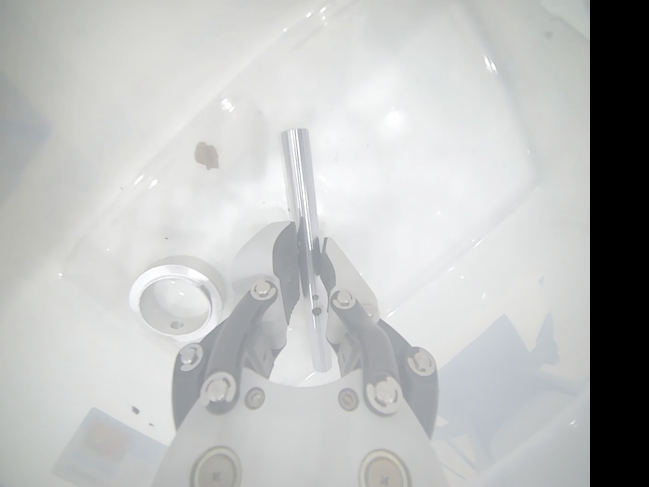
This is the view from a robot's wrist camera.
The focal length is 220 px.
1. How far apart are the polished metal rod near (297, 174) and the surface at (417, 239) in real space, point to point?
95 mm
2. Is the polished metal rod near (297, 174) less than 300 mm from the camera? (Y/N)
Y
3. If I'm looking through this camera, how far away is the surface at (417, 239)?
151 mm
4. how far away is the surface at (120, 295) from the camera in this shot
132 mm
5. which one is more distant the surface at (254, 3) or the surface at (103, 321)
the surface at (103, 321)
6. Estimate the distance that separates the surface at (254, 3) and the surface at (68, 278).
179 mm
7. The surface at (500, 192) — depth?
148 mm
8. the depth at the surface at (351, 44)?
110 mm
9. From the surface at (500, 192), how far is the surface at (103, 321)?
282 mm
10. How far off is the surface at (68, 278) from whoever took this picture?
123 mm
